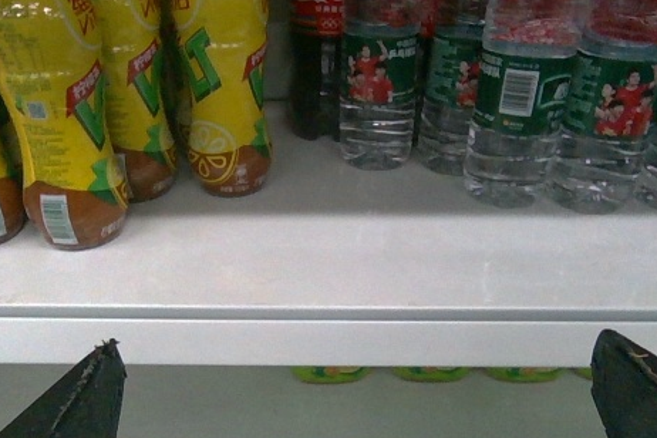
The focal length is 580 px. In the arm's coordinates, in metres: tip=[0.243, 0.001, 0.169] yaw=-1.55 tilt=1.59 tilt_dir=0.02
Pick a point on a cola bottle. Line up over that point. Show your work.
Cola bottle: at (319, 27)
Where the gripper would land: below the picture
Offset right in the picture ~ 0.009 m
Offset up in the picture ~ 0.442 m
Picture right, in the arm's axes = (cos(yaw), sin(yaw)) = (cos(-1.55), sin(-1.55)) = (0.021, -1.000)
Picture up, in the arm's axes = (-sin(yaw), cos(yaw)) = (1.000, 0.021)
Move = offset right * picture right + offset up * picture up = 0.009 * (0.021, -1.000) + 0.442 * (1.000, 0.021) = (0.442, 0.000) m
Goal = tip + move = (0.243, 0.001) + (0.442, 0.000) = (0.685, 0.001) m
Length of the move = sqrt(0.442**2 + 0.000**2) = 0.442 m
Lined up before moving (within 0.02 m)? 0.442 >= 0.02, so no
